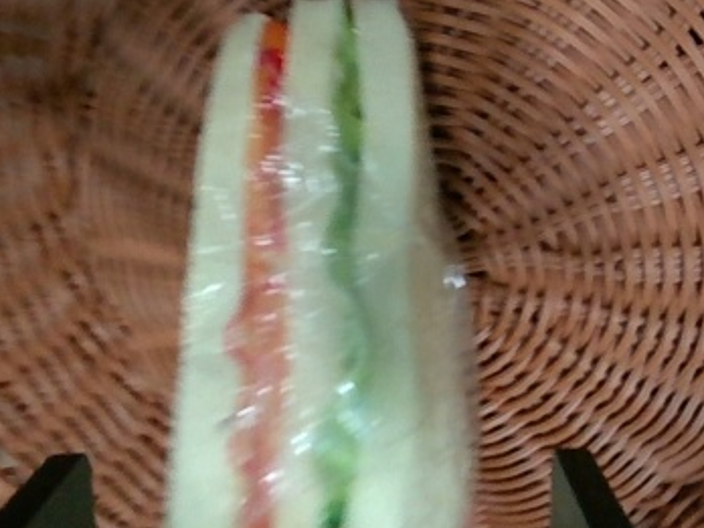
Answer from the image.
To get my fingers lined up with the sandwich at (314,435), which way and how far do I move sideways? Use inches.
left 0.4 in

